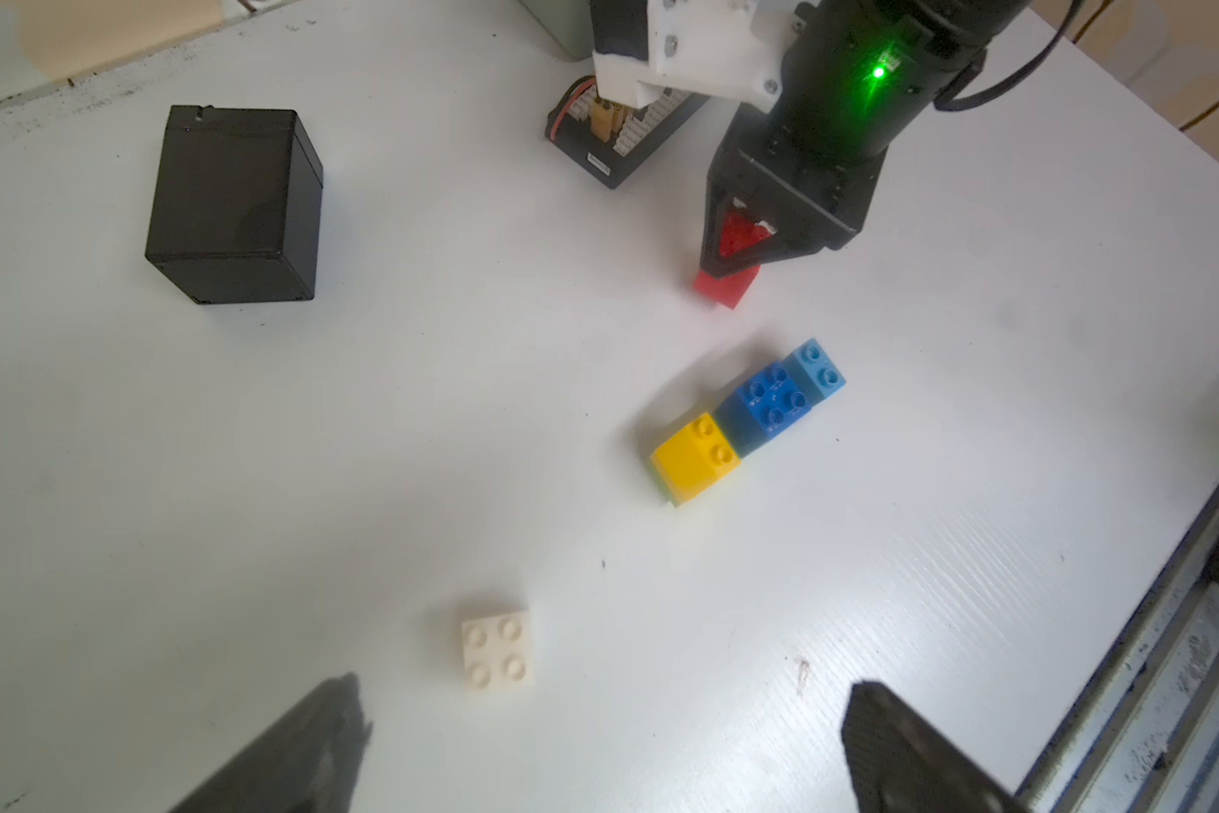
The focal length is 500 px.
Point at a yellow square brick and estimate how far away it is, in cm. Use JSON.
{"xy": [696, 458], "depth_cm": 26.8}
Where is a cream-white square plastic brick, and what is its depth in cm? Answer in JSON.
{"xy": [500, 649], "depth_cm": 22.9}
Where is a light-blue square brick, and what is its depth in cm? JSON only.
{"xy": [817, 365], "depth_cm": 28.5}
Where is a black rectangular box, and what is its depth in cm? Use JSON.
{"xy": [234, 202], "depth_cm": 27.8}
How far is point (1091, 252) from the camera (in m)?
0.404
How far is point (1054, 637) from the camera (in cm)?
30.0
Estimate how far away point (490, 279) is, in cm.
33.3
